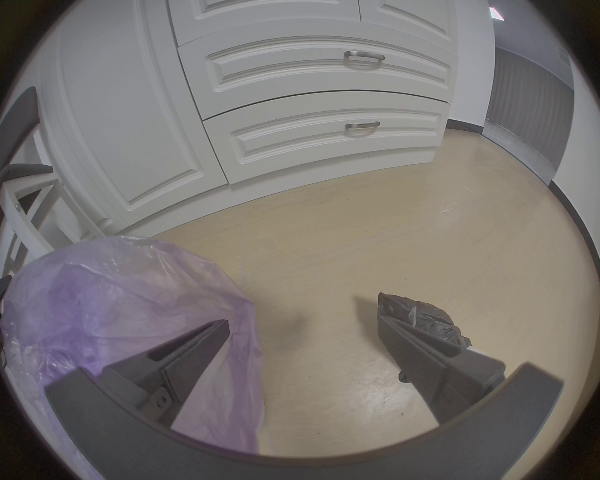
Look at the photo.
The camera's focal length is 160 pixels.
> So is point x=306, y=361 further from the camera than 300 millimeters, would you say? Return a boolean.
false
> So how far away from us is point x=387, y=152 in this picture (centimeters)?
~46.8 centimeters
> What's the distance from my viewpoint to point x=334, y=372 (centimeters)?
~20.3 centimeters
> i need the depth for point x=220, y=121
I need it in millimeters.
~293 millimeters
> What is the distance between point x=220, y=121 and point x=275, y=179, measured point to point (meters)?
~0.220 meters
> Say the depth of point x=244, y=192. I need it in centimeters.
~47.0 centimeters
